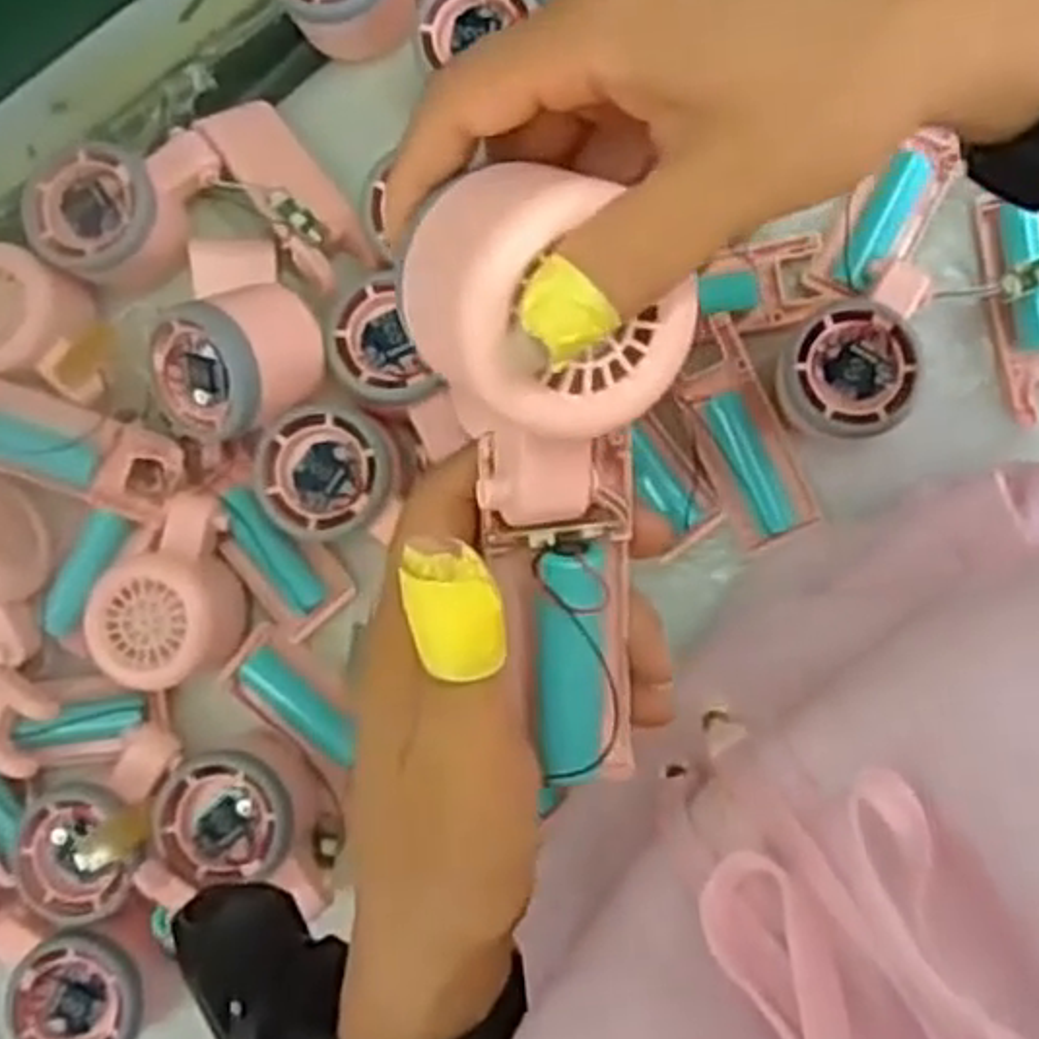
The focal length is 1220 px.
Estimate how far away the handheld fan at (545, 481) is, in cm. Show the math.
Edge pixels: (448, 182), (623, 772)
Actual size ≈ 15.2 cm
Size in the image = √((623 - 448)² + (772 - 182)²) = 615 px
Depth = focal length · actual size / size in the image = 1220 · 15.2 / 615 = 30.2 cm
